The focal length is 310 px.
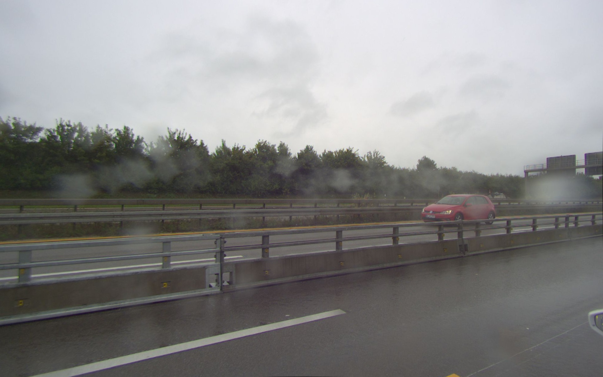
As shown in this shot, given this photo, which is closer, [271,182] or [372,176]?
[271,182]

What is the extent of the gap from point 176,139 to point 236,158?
715cm

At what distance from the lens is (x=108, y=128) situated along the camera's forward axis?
1295 inches

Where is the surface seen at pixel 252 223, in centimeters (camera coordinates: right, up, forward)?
(-210, -128, 1270)

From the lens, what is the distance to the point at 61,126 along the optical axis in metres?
30.5

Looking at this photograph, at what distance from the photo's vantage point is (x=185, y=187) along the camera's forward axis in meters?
35.8

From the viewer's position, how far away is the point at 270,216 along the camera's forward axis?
14.3 metres

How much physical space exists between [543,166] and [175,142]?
73.0m

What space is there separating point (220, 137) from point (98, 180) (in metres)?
14.3

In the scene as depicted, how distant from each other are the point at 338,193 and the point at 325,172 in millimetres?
3610

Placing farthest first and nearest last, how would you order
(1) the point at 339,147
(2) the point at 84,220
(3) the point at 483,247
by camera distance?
(1) the point at 339,147 > (2) the point at 84,220 > (3) the point at 483,247

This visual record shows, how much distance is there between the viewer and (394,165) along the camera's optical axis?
5713cm

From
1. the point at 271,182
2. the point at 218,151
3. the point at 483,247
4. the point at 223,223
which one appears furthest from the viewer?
the point at 271,182

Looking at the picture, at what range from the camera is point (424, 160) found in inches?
2281

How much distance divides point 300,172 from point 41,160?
28.8 meters

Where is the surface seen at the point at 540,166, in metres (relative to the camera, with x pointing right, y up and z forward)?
(51.19, 4.97, 66.85)

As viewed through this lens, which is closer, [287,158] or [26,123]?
[26,123]

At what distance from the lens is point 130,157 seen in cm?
3382

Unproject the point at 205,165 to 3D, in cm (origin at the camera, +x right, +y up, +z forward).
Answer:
(-1199, 298, 3774)

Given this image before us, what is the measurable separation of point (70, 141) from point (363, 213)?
3148 centimetres

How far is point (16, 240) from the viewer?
334 inches

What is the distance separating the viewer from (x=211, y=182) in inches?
1474

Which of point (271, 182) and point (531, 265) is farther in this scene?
point (271, 182)
